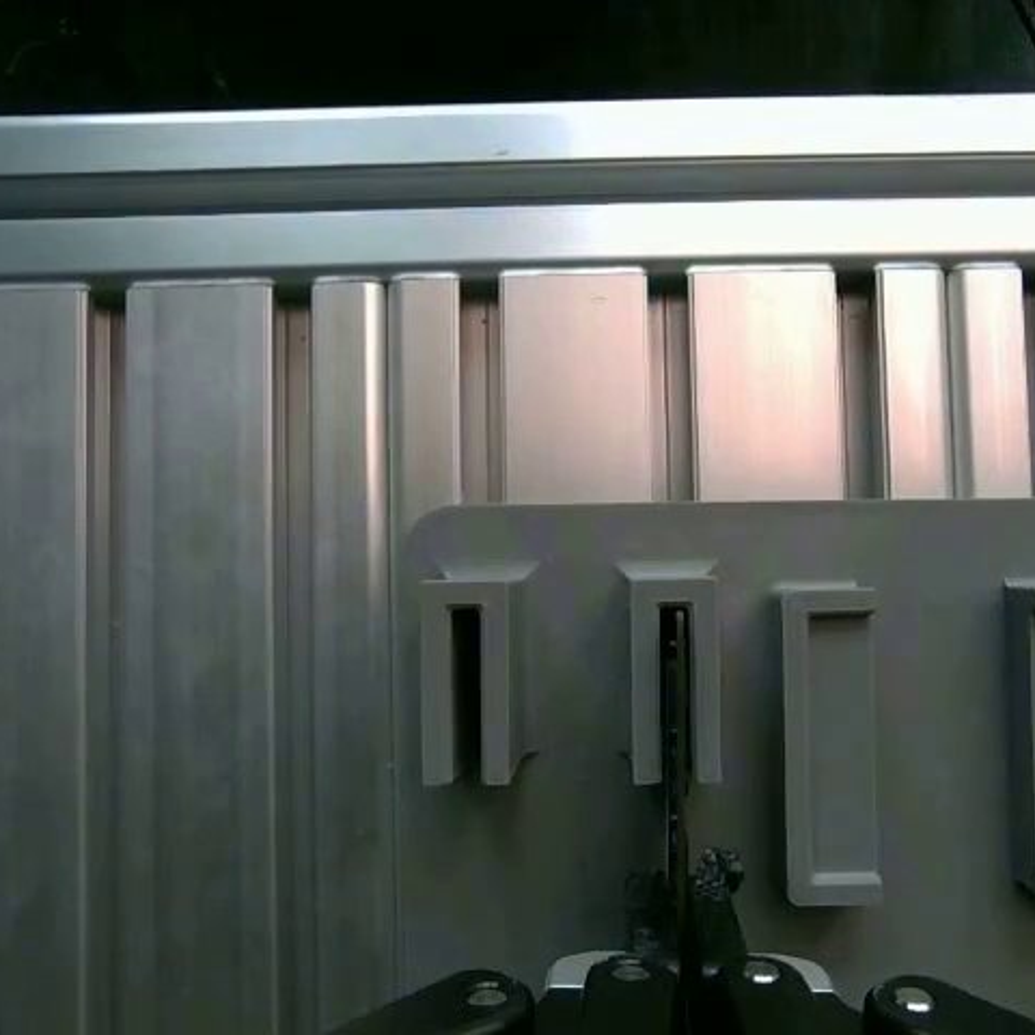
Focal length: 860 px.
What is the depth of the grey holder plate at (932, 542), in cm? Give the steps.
Actual span ≈ 9.6 cm
Opposite edges: (846, 503), (846, 988)
Apparent span = 988 - 503 = 485 px
Distance = focal length × actual span / apparent span = 860 × 9.6 / 485 = 17.0 cm
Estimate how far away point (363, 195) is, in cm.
17.9
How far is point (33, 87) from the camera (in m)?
1.022
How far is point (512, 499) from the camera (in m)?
0.176
